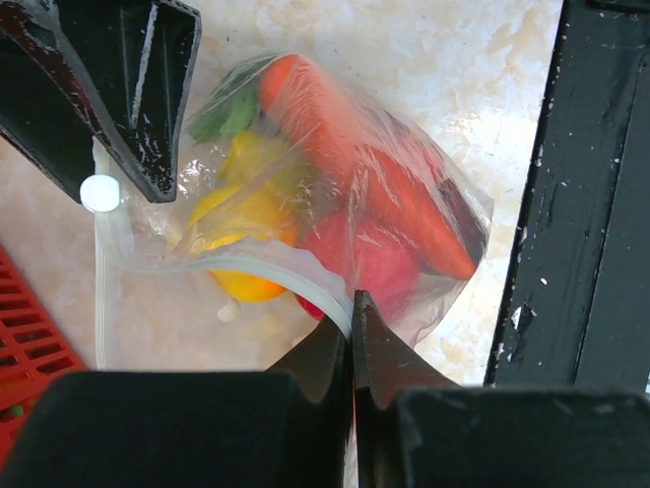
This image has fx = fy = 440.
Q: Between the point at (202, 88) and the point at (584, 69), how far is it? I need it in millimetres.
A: 308 mm
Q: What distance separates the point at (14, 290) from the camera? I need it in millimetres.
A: 367 mm
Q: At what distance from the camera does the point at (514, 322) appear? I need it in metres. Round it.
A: 0.34 m
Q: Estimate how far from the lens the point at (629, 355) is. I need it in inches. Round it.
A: 13 in
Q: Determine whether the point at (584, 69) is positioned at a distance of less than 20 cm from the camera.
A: No
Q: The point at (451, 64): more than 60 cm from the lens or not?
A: No
